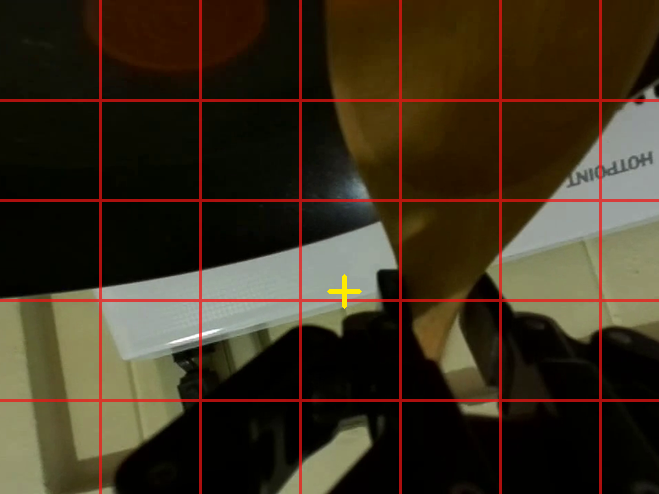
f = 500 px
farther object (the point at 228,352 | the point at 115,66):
point at 228,352
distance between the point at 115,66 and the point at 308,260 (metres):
0.16
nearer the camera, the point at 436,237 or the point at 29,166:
point at 436,237
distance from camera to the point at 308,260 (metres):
0.29
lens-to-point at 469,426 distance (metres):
0.08
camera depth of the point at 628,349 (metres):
0.11
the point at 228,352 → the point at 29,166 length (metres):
0.21
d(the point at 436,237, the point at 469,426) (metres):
0.07
